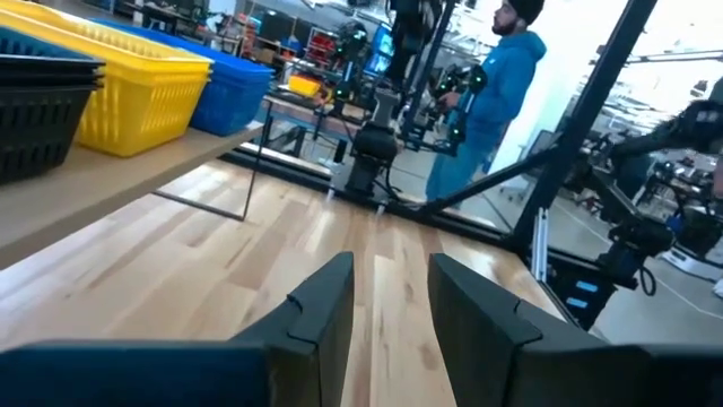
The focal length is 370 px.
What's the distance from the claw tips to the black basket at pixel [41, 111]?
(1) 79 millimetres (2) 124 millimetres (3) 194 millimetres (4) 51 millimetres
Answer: (3)
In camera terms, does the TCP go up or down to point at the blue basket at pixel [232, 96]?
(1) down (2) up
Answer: (2)
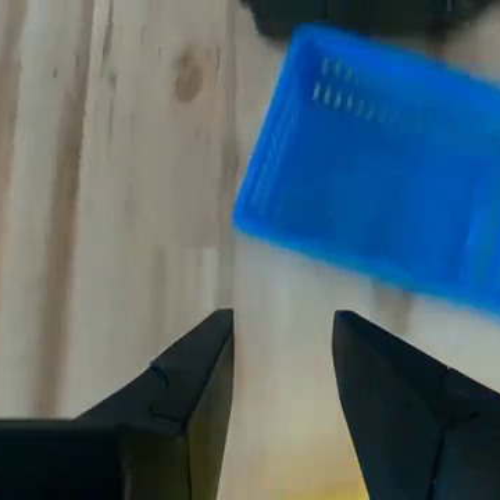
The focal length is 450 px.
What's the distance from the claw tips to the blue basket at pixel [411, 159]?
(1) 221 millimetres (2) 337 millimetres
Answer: (1)
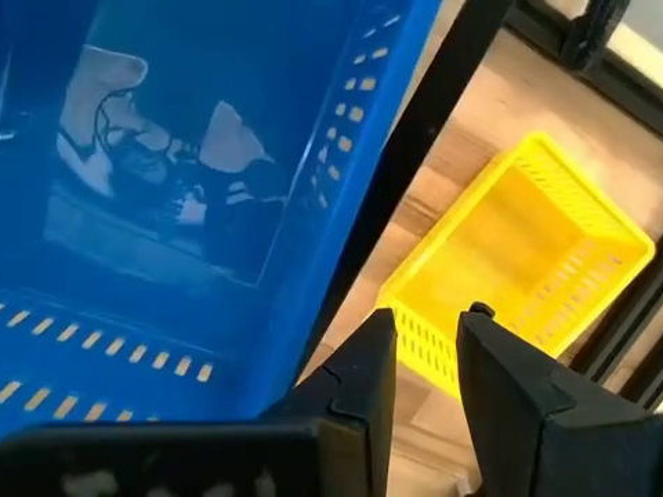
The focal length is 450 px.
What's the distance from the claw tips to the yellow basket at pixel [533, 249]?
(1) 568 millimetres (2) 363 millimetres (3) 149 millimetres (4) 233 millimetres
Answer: (4)
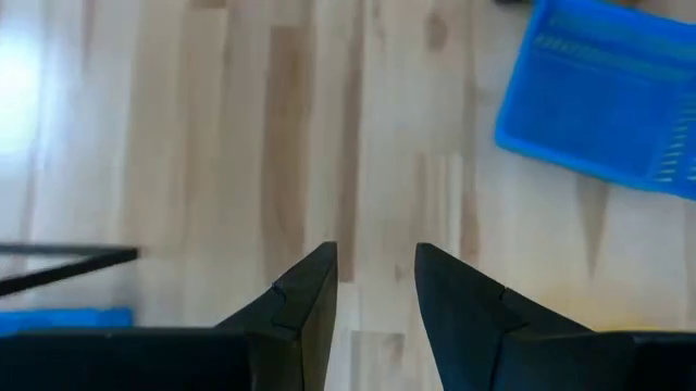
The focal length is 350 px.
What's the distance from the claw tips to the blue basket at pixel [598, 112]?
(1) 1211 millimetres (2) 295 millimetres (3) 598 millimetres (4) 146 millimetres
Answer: (2)
